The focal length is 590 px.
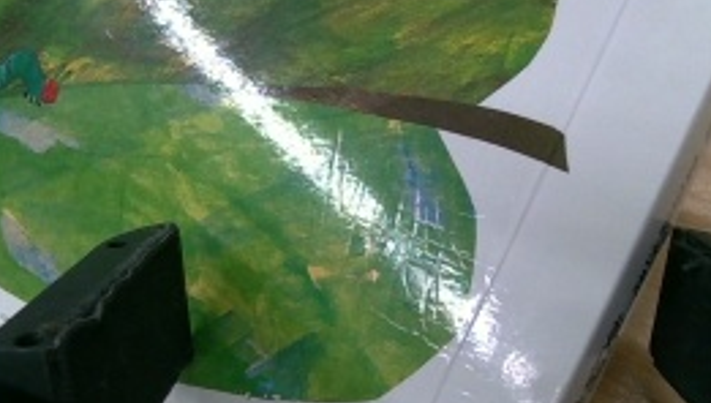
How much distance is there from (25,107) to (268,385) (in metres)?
0.071

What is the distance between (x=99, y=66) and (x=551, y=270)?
0.080 meters

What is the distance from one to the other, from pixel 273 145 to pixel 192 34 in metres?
0.025

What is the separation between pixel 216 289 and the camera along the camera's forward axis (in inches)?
3.56

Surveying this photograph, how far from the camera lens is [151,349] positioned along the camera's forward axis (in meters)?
0.075

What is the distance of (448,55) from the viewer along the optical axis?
0.299ft

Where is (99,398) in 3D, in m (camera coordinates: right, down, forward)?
(-0.027, 0.021, 0.063)

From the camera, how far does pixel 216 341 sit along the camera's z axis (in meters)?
0.087

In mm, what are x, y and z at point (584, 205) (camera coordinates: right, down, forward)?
(31, 1, 80)

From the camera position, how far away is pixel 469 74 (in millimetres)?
86

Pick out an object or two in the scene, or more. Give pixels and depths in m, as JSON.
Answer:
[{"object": "cover", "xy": [273, 118], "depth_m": 0.093}]

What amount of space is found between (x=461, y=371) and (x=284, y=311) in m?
0.029

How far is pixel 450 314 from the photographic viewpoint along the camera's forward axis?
3.08 inches

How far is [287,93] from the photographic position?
9.3cm

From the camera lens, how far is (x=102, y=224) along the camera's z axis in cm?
10.1
